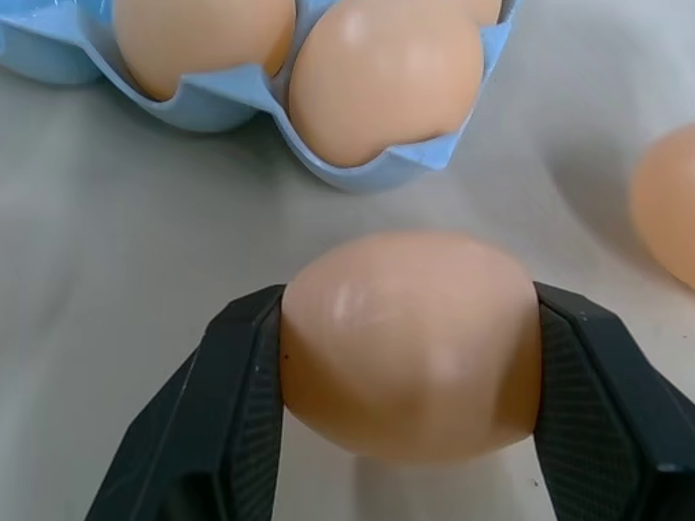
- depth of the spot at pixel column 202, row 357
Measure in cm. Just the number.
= 7.2
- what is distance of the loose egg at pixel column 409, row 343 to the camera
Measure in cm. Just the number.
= 7.8
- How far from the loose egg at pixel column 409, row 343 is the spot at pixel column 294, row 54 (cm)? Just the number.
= 8.2
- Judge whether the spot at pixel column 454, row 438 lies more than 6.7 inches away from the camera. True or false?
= False.
